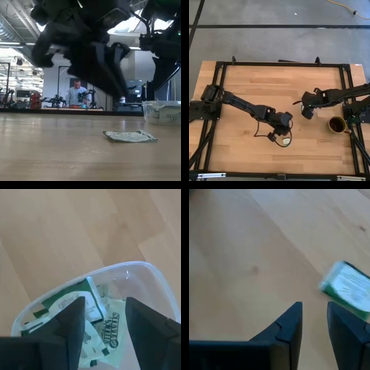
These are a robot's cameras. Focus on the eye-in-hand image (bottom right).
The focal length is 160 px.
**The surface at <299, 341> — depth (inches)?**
3.5in.

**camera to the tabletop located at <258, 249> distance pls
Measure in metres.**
0.195m.

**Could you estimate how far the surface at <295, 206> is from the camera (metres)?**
0.196m.

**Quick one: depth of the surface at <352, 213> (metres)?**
0.171m.

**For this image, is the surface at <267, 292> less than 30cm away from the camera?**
Yes.

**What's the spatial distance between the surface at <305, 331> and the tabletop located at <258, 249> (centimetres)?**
10.7cm.

